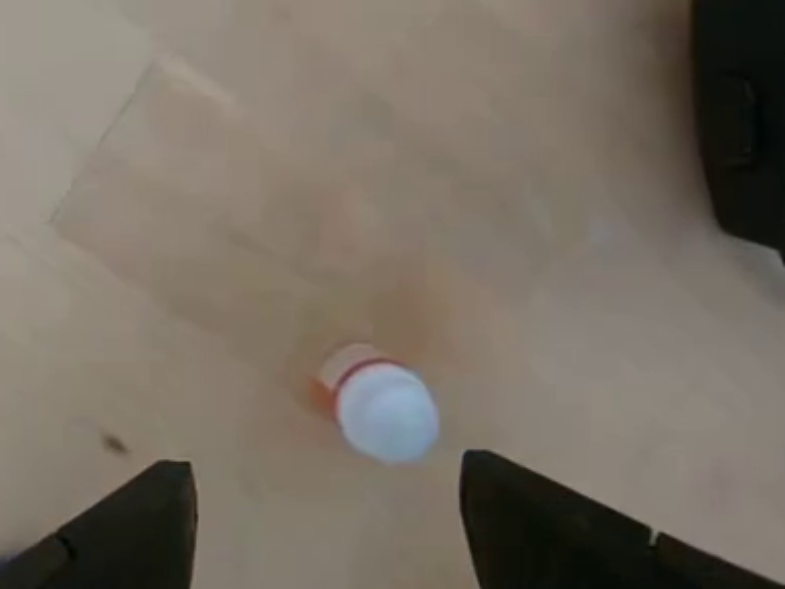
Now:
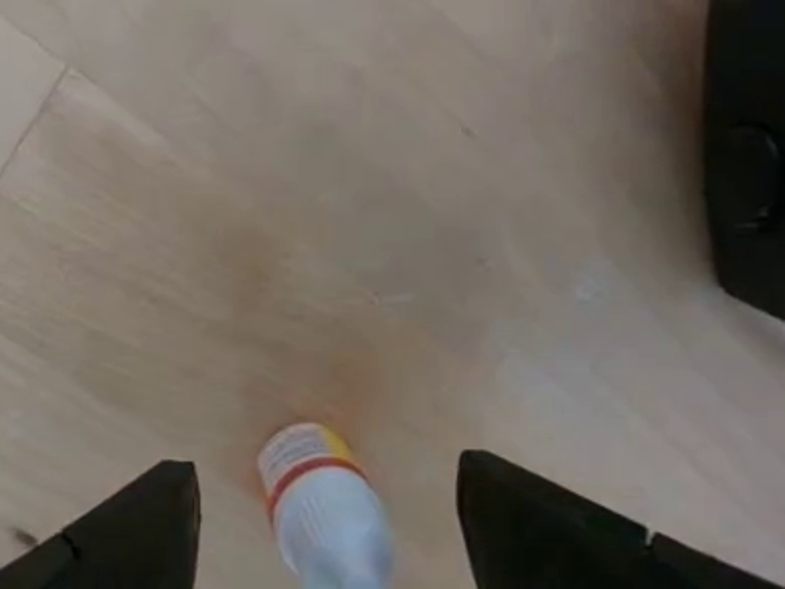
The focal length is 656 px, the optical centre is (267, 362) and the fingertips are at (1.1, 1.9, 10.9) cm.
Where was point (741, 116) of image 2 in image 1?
[721, 68]
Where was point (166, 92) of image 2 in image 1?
[242, 72]
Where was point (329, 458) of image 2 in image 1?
[378, 358]
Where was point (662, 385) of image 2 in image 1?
[671, 318]
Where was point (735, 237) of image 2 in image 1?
[724, 177]
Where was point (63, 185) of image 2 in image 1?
[158, 146]
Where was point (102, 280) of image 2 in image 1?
[188, 221]
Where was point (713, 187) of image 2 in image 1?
[704, 137]
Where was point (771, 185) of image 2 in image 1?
[750, 125]
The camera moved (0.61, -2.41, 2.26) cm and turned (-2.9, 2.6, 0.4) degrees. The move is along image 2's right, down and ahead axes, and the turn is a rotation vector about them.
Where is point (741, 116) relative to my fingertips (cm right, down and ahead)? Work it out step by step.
Match in image 1: (721, 68)
Lens distortion: small
Without the rotation = (721, 68) rotated by (2.9, -2.6, -0.4) degrees = (686, 34)
Disparity in y = 34 - 116 = -82 px
Pixels from centre = 34 - 362 = -328 px
Depth = (focal length * move down - pixels from centre * move ahead) / disparity = (656 * (-2.41) - (-328) * 2.26) / (-82) = (-1580.96 - (-741.28)) / (-82) = -839.68 / (-82) = 10.2 cm
Right of the camera = (x - centre x) * depth / focal length = (741 - 267) * 10.2 / 656 = 7.4 cm
Down from the camera = (y - centre y) * depth / focal length = (116 - 362) * 10.2 / 656 = -3.8 cm
From the fingertips = (right, down, depth) - fingertips = (7.4, -3.8, 10.2) - (1.1, 1.9, 10.9) = (6.3, -5.7, -0.7) cm
Between the fingers? no
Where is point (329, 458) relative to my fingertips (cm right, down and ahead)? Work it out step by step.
Match in image 1: (378, 358)
Lens distortion: small
Without the rotation = (378, 358) rotated by (2.9, -2.6, -0.4) degrees = (348, 324)
Disparity in y = 324 - 458 = -134 px
Pixels from centre = 324 - 362 = -38 px
Depth = (focal length * move down - pixels from centre * move ahead) / disparity = (656 * (-2.41) - (-38) * 2.26) / (-134) = (-1580.96 - (-85.88)) / (-134) = -1495.08 / (-134) = 11.2 cm
Right of the camera = (x - centre x) * depth / focal length = (329 - 267) * 11.2 / 656 = 1.1 cm
Down from the camera = (y - centre y) * depth / focal length = (458 - 362) * 11.2 / 656 = 1.6 cm
From the fingertips = (right, down, depth) - fingertips = (1.1, 1.6, 11.2) - (1.1, 1.9, 10.9) = (0.0, -0.3, 0.3) cm
Between the fingers? yes
